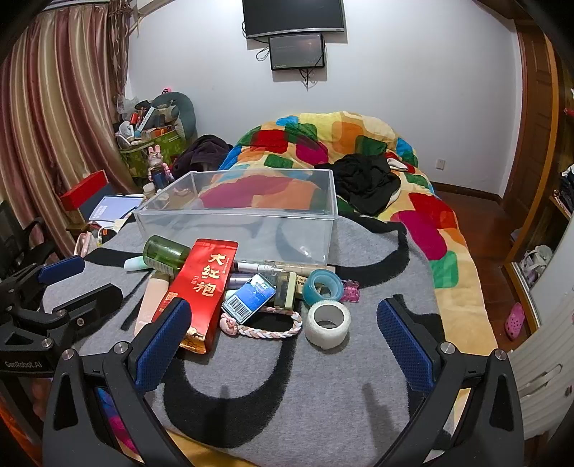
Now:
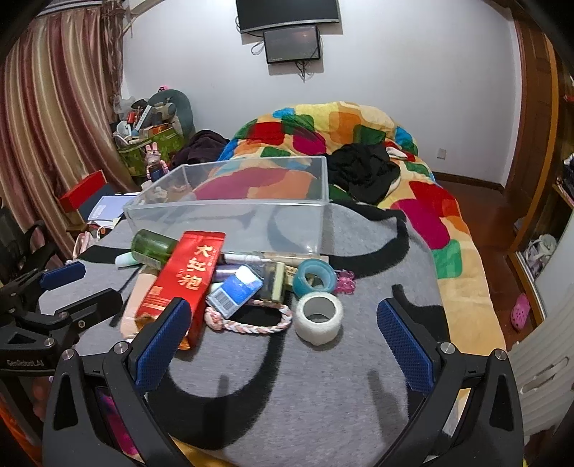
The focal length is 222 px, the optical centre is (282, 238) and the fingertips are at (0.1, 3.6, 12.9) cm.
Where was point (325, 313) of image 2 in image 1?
[332, 320]
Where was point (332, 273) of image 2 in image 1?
[339, 283]
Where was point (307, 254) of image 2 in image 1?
[314, 264]
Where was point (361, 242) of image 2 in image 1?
[364, 253]
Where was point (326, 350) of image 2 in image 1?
[334, 354]
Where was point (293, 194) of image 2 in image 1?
[297, 203]
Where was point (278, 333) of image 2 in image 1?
[290, 338]
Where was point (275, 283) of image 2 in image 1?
[288, 291]
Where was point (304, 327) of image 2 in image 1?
[314, 333]
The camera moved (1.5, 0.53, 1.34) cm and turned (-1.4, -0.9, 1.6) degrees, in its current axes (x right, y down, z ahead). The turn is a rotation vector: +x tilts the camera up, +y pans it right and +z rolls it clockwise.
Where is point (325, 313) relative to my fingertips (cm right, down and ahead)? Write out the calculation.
Match in image 1: (332, 320)
Lens distortion: too large to triangulate
Estimated depth ≈ 18.3 cm
Right of the camera ≈ 3.7 cm
Down from the camera ≈ 6.6 cm
From the fingertips = (right, down, depth) - fingertips = (3.7, 6.6, 18.3) - (0.1, 3.6, 12.9) = (3.6, 3.0, 5.4) cm
Is that point where the fingertips would close? no
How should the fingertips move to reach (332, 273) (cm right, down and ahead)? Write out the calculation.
Match in image 1: (339, 283)
Lens distortion: small
With the camera's turn undone = (339, 283) rotated by (1.4, 0.9, -1.6) degrees = (344, 276)
Parallax in x = 344 - 332 = 12 px
Pixels from centre = 344 - 282 = 62 px
Depth = (focal length * move right - pixels from centre * move ahead) / parallax = (222 * 1.5 - 62 * 1.34) / 12 = (333 - 83.08) / 12 = 249.92 / 12 = 20.8 cm
Right of the camera ≈ 4.8 cm
Down from the camera ≈ 3.4 cm
From the fingertips = (right, down, depth) - fingertips = (4.8, 3.4, 20.8) - (0.1, 3.6, 12.9) = (4.7, -0.2, 7.9) cm
Is that point where the fingertips would close? no
